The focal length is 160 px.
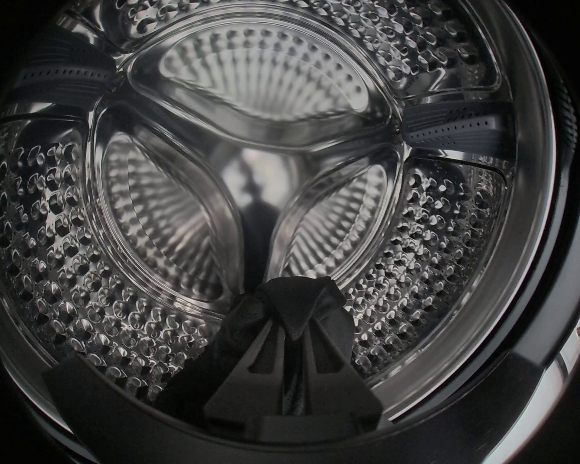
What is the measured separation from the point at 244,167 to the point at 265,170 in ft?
0.075

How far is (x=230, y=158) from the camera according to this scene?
0.152m

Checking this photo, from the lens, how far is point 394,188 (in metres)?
0.220

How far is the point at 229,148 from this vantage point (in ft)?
0.486

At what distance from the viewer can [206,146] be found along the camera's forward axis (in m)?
0.142

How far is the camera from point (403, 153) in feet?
0.638

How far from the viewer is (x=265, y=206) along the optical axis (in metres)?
0.182

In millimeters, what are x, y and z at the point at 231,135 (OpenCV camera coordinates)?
(-62, -103, 145)

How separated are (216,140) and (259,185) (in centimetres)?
6.8

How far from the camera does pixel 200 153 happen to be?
5.62 inches

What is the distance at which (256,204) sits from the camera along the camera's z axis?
17.7cm

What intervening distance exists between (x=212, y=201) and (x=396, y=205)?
271 millimetres

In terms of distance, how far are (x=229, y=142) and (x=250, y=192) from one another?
2.35 inches

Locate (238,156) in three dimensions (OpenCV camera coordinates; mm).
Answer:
(-54, -81, 153)

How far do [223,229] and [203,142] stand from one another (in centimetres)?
10.2

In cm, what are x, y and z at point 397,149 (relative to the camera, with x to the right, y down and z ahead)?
(16.5, -12.7, 19.2)

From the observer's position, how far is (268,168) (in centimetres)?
16.6

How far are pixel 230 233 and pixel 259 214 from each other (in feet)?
0.140
